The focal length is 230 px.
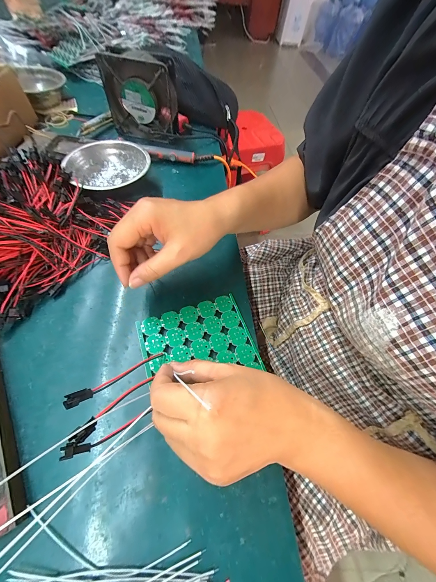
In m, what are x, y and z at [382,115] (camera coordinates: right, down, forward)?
(0.131, -0.140, 0.186)

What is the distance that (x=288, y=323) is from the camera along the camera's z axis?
13.42 inches

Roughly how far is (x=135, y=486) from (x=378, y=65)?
0.406 m

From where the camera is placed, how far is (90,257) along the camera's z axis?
0.305m

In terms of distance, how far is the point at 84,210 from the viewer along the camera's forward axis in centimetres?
32.2

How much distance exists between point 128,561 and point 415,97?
1.329 ft

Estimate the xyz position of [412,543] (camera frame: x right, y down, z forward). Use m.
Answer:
(0.142, 0.185, 0.171)

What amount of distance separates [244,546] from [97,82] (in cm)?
87.1

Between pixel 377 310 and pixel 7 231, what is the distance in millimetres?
370

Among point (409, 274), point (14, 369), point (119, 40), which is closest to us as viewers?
point (409, 274)

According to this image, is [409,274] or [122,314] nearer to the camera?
[409,274]

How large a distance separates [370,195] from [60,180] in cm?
37.1

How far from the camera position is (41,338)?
259 millimetres

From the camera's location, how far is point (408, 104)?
6.82 inches

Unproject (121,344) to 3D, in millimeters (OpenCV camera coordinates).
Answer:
(-108, 60, 262)

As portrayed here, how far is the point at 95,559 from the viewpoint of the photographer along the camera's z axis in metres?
0.178

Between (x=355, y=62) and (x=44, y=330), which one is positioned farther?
(x=44, y=330)

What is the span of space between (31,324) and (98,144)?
30.5 cm

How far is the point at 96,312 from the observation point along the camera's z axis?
27.8 centimetres

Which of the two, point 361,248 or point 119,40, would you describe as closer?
point 361,248

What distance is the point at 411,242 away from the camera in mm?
168

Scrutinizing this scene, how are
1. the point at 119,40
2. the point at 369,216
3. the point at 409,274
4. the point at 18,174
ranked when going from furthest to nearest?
1. the point at 119,40
2. the point at 18,174
3. the point at 369,216
4. the point at 409,274

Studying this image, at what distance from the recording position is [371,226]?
199 mm
